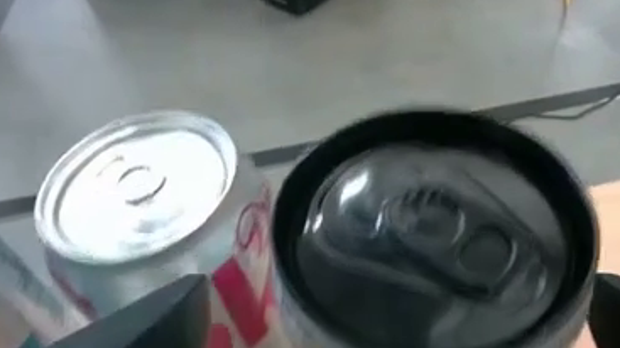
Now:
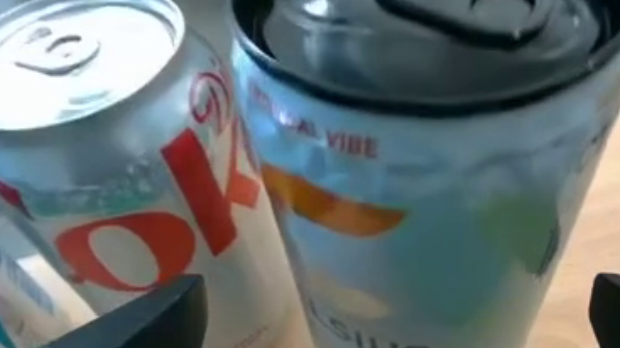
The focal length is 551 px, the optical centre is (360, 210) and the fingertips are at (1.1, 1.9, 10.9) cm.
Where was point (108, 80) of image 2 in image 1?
[171, 209]
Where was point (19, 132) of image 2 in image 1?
[98, 266]
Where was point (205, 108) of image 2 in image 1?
[248, 237]
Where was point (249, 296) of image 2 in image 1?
out of view
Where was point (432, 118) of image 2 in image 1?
out of view
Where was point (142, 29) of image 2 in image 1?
[200, 159]
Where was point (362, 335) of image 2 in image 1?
out of view
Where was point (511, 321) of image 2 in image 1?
out of view
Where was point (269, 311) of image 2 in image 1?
out of view
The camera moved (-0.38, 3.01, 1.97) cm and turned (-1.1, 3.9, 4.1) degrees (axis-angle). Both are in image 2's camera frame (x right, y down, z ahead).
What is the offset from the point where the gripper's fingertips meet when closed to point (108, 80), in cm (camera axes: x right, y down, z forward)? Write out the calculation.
In image 1: (171, 209)
Lens distortion: small
Corrected for the turn = (171, 209) rotated by (1.1, -3.9, -4.1) degrees = (128, 213)
Shift in y = 213 - 80 = 133 px
Pixels from centre = 213 - 210 = 3 px
Depth = (focal length × move down - pixels from centre × move ahead) / shift = (551 × 3.01 - 3 × 1.97) / 133 = (1658.51 - 5.91) / 133 = 1652.6 / 133 = 12.4 cm
Right of the camera = (x - centre x) × depth / focal length = (108 - 360) × 12.4 / 551 = -5.7 cm
Down from the camera = (y - centre y) × depth / focal length = (80 - 210) × 12.4 / 551 = -2.9 cm
Offset = (right, down, depth) - fingertips = (-5.7, -2.9, 12.4) - (1.1, 1.9, 10.9) = (-6.8, -4.8, 1.5) cm
If I closed now, would that point be between the fingertips? no
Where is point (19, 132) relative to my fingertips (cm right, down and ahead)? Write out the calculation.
In image 1: (98, 266)
Lens distortion: small
Corrected for the turn = (98, 266) rotated by (1.1, -3.9, -4.1) degrees = (56, 278)
Shift in y = 278 - 132 = 146 px
Pixels from centre = 278 - 210 = 68 px
Depth = (focal length × move down - pixels from centre × move ahead) / shift = (551 × 3.01 - 68 × 1.97) / 146 = (1658.51 - 133.96) / 146 = 1524.55 / 146 = 10.4 cm
Right of the camera = (x - centre x) × depth / focal length = (19 - 360) × 10.4 / 551 = -6.4 cm
Down from the camera = (y - centre y) × depth / focal length = (132 - 210) × 10.4 / 551 = -1.5 cm
Offset = (right, down, depth) - fingertips = (-6.4, -1.5, 10.4) - (1.1, 1.9, 10.9) = (-7.5, -3.4, -0.5) cm
If I closed now, would that point be between the fingertips? no
